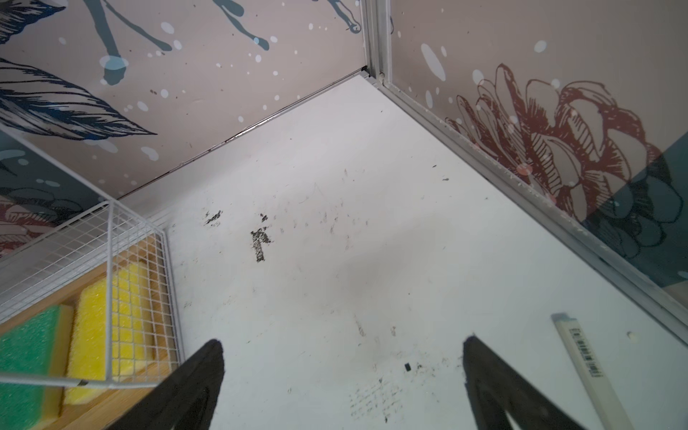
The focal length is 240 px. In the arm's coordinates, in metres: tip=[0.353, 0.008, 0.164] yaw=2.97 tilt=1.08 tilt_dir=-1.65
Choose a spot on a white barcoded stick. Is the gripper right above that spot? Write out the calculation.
White barcoded stick: at (588, 364)
Going straight down, the gripper lands at: (371, 373)
Error right in the image: about 0.174 m
Error up in the image: about 0.001 m
Image right, in the arm's axes = (cos(yaw), sin(yaw)) = (cos(2.97), sin(2.97)) = (-0.985, 0.171)
Image up, in the arm's axes = (-sin(yaw), cos(yaw)) = (-0.171, -0.985)
Move = error right * image right + error up * image up = 0.174 * (-0.985, 0.171) + 0.001 * (-0.171, -0.985) = (-0.172, 0.029) m
Target = tip + move = (0.353, 0.008) + (-0.172, 0.029) = (0.181, 0.037) m
Distance to move = sqrt((-0.172)^2 + 0.029^2) = 0.174 m
Lined up (within 0.02 m)? 0.174 >= 0.02, so no
